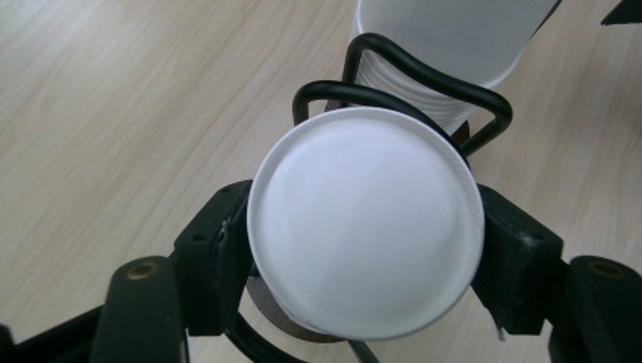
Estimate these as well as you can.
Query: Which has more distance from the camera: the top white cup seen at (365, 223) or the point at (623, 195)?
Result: the point at (623, 195)
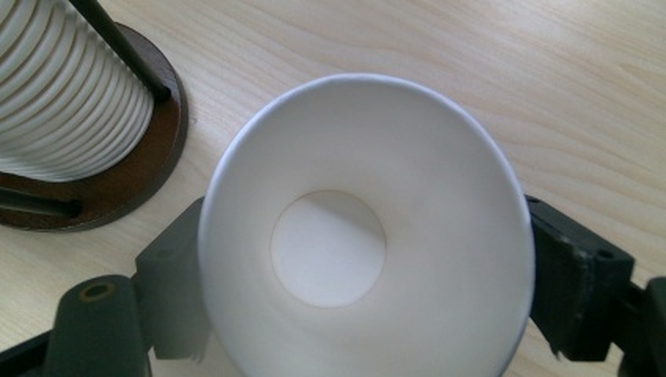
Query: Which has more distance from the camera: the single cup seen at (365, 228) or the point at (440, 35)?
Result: the point at (440, 35)
